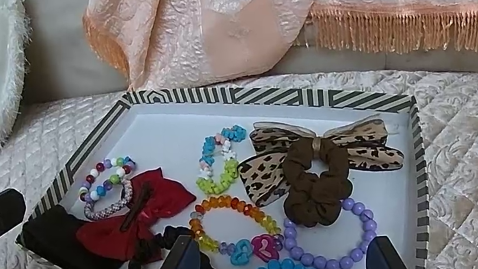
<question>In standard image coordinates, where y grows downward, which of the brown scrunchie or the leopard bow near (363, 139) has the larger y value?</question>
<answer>The brown scrunchie.</answer>
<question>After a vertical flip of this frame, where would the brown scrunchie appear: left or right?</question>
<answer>Right.</answer>
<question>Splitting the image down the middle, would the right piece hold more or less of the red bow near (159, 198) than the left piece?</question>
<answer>Less.</answer>
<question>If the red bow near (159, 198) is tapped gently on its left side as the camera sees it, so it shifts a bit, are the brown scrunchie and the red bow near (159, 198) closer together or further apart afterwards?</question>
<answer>Closer together.</answer>
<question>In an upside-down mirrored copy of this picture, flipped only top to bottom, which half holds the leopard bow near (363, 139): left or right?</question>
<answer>Right.</answer>
